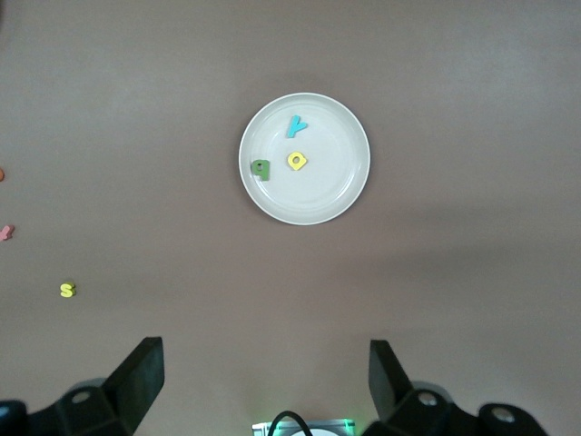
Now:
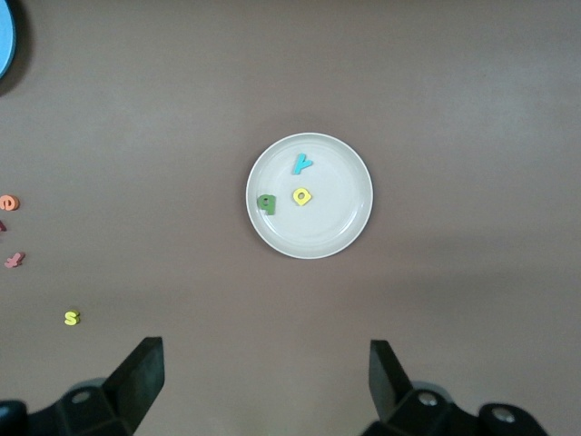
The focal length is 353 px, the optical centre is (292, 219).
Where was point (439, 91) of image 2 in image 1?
[440, 45]
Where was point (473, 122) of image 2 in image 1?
[475, 78]
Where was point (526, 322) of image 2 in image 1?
[525, 285]
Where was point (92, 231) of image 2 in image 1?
[81, 201]
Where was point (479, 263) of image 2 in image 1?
[479, 226]
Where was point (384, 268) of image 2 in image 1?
[382, 233]
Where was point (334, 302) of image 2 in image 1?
[332, 269]
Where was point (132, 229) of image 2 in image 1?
[122, 198]
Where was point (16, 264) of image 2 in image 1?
[6, 237]
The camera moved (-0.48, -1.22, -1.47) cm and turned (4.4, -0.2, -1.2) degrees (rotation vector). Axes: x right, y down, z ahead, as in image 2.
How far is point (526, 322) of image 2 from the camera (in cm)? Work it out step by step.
In image 1: (525, 285)
Lens distortion: small
Without the rotation = (525, 285) rotated by (-4.4, 0.2, 1.2) degrees = (529, 319)
Parallax in x = 529 - 526 = 3 px, too small to triangulate
Depth: about 60.1 cm
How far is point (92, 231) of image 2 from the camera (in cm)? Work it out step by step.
In image 1: (81, 201)
Lens distortion: small
Without the rotation = (81, 201) rotated by (-4.4, 0.2, 1.2) degrees = (83, 224)
Parallax in x = 83 - 92 = -9 px, too small to triangulate
Depth: about 58.7 cm
